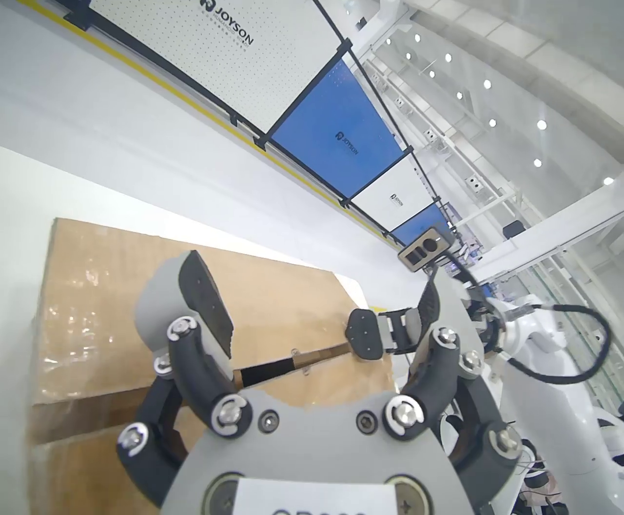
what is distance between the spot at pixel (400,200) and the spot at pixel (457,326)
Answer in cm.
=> 396.3 centimetres
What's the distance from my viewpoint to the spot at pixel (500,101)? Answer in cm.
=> 526.3 centimetres
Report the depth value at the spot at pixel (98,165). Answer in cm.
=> 98.0 centimetres
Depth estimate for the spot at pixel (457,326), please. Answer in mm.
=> 86 millimetres
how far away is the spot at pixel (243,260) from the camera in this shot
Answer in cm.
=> 24.1 centimetres
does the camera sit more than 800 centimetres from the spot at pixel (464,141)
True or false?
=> false
